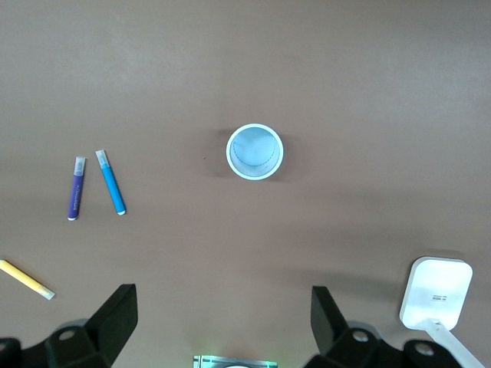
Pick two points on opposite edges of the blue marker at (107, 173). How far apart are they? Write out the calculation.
Actual span ≈ 13.1 cm
Opposite edges: (99, 150), (122, 214)
Span in the image = √((122 - 99)² + (214 - 150)²) = 68 px
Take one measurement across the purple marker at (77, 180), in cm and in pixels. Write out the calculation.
Actual span ≈ 13.1 cm
Opposite edges: (72, 220), (81, 157)
Span in the image = √((81 - 72)² + (220 - 157)²) = 64 px
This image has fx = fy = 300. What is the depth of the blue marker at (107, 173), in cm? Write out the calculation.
Distance from the camera = focal length × actual span / span in the image = 300 × 13.1 / 68 = 57.8 cm
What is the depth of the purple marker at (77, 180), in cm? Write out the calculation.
Distance from the camera = focal length × actual span / span in the image = 300 × 13.1 / 64 = 61.4 cm
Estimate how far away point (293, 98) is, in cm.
54.3
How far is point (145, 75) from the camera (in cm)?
53.7
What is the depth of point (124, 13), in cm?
51.3
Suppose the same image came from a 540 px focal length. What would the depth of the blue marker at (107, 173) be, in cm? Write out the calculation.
Distance from the camera = focal length × actual span / span in the image = 540 × 13.1 / 68 = 104.0 cm
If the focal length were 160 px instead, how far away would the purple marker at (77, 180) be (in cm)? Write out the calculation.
Distance from the camera = focal length × actual span / span in the image = 160 × 13.1 / 64 = 32.8 cm
